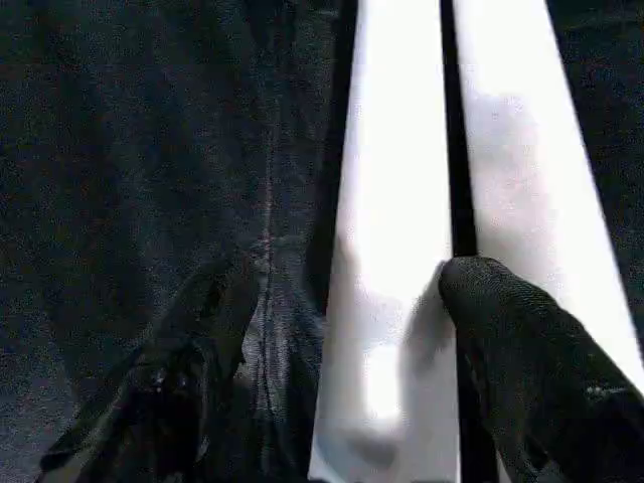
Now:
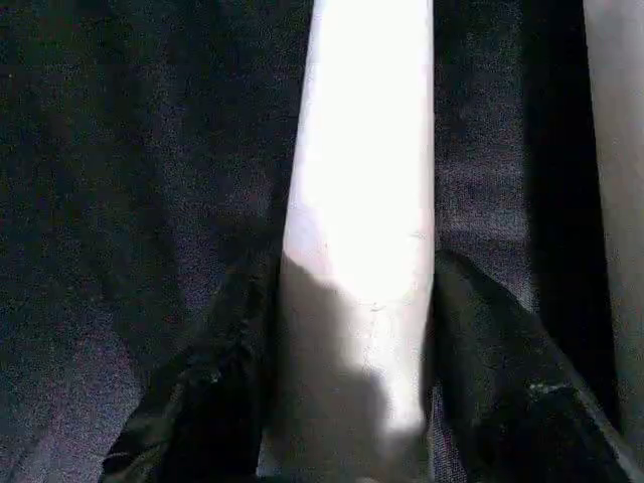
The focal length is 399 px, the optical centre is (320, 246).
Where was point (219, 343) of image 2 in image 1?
on the gripper
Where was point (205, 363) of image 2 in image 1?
on the gripper
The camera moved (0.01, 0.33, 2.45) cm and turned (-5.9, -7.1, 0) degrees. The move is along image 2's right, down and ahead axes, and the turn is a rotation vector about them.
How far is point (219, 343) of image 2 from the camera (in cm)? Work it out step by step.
Same point in image 1: it moves with the camera, so can't triangulate
Estimated depth ~ 6.9 cm
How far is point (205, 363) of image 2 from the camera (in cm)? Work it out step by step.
Same point in image 1: it moves with the camera, so can't triangulate
Estimated depth ~ 6.5 cm
